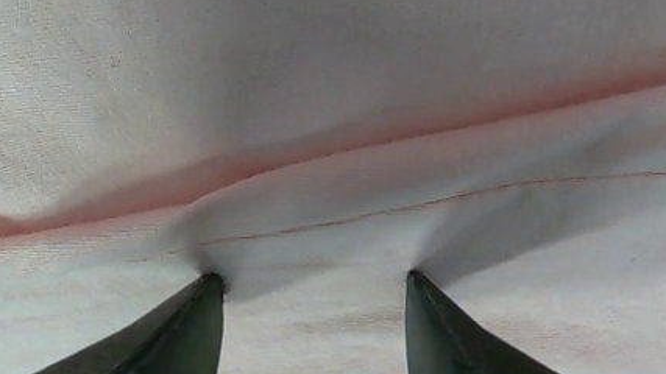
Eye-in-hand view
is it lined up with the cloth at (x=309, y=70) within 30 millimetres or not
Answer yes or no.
no
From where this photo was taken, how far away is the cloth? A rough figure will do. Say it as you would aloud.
one hundred millimetres
